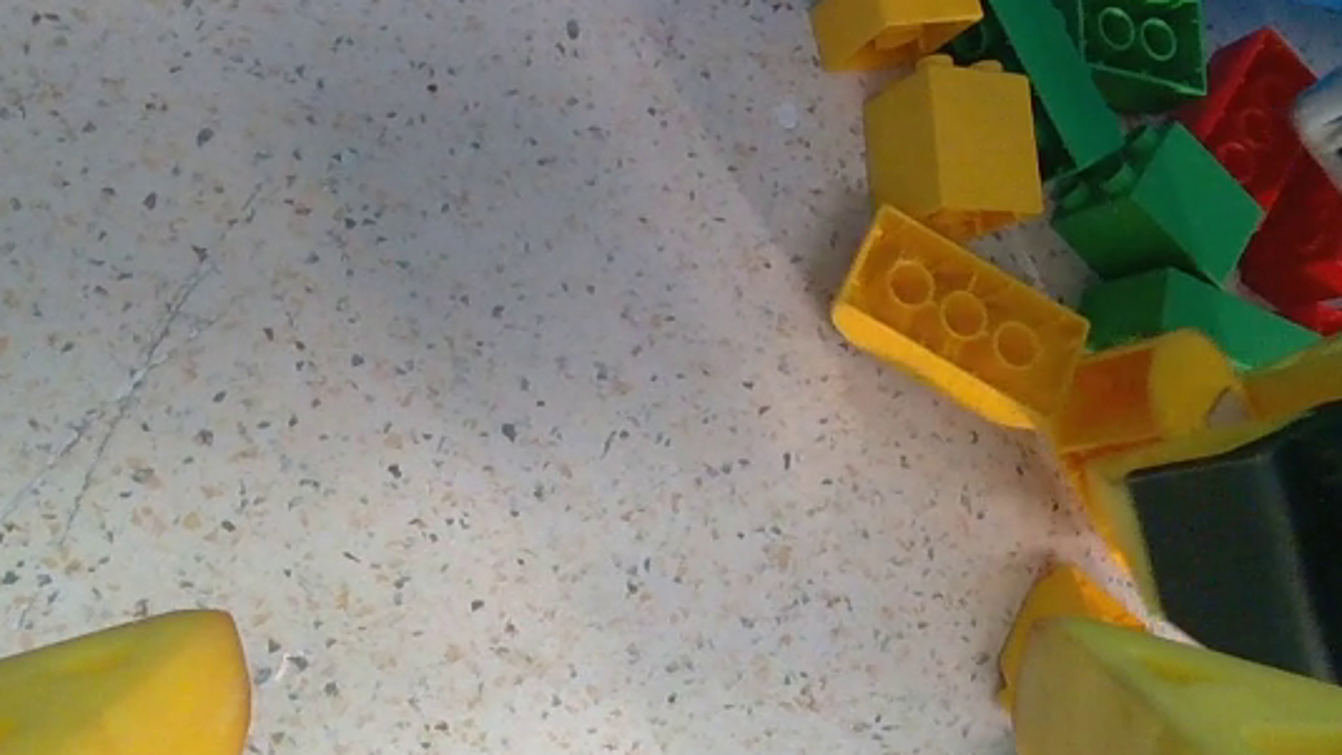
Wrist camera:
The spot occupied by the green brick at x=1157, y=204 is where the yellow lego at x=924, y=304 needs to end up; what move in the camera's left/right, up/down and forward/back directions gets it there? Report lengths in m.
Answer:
right by 0.070, up by 0.028 and forward by 0.019
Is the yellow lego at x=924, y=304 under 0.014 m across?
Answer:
No
